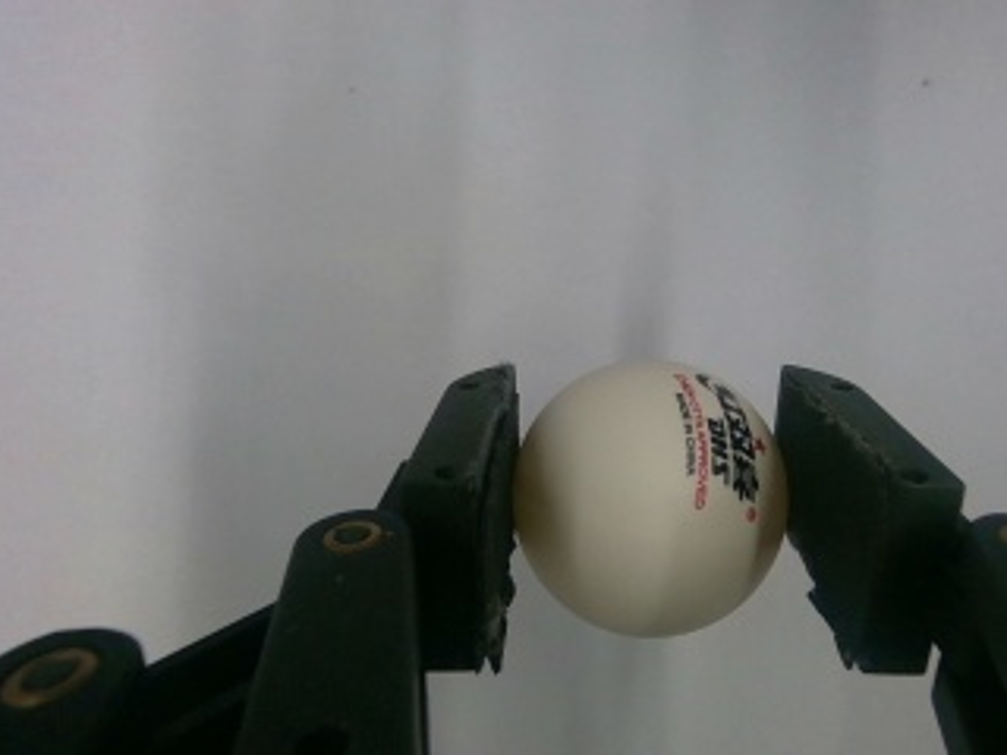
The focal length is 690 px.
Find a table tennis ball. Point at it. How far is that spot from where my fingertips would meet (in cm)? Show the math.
Where the fingertips would meet: pixel (646, 422), depth ~ 11.4 cm
Table tennis ball: pixel (649, 501), depth ~ 7.3 cm
Ahead = object depth - fingertip depth = 7.3 - 11.4 = -4.1 cm
Right of the fingertips ~ -0.3 cm
Down from the fingertips ~ 0.6 cm
Total distance = sqrt(ahead**2 + right**2 + down**2) = sqrt((-4.1)**2 + (-0.3)**2 + 0.6**2) = 4.2 cm
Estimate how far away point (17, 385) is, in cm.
17.2
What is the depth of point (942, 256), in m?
0.159
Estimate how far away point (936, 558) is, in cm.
6.9
